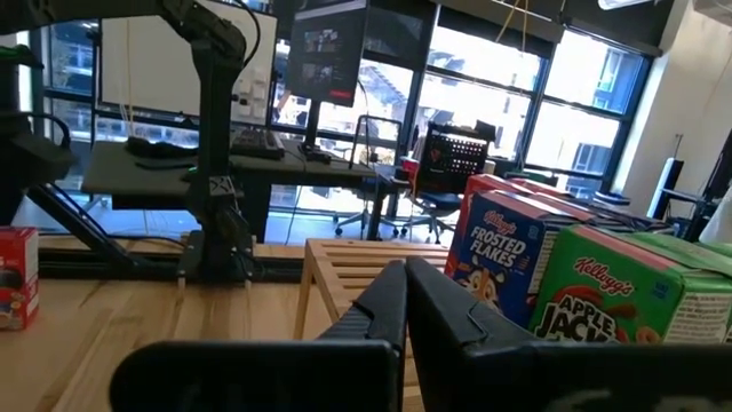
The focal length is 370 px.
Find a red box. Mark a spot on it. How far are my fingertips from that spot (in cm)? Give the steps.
Where the fingertips would meet: pixel (409, 269), depth ~ 10.9 cm
Red box: pixel (18, 238), depth ~ 42.8 cm
Forward = object depth - fingertip depth = 42.8 - 10.9 = 31.9 cm
Right of the fingertips ~ -42.4 cm
Down from the fingertips ~ 1.9 cm
Straight-line distance = sqrt(forward**2 + right**2 + down**2) = sqrt(31.9**2 + (-42.4)**2 + 1.9**2) = 53.1 cm
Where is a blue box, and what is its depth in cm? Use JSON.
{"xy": [515, 227], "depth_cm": 24.2}
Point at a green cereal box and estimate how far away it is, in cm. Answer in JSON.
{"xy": [636, 287], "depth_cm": 17.4}
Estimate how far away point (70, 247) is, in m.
0.633
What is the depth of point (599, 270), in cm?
19.4
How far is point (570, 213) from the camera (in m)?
0.245
